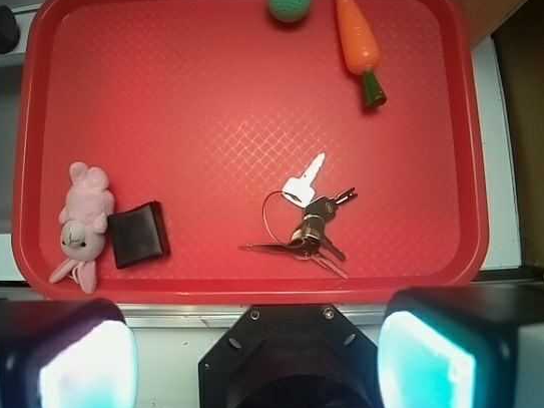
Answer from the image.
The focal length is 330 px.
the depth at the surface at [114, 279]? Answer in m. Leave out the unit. 0.283
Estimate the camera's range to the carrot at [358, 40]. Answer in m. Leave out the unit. 0.294
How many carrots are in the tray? There is one carrot in the tray.
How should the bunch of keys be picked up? Grip it firmly around the middle where the keys overlap, so that none of them swing loose or snag.
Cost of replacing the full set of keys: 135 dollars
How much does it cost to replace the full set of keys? Replacing the full set of keys costs 135 dollars.
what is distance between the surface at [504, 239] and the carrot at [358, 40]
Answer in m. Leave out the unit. 0.228
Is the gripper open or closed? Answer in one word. Open
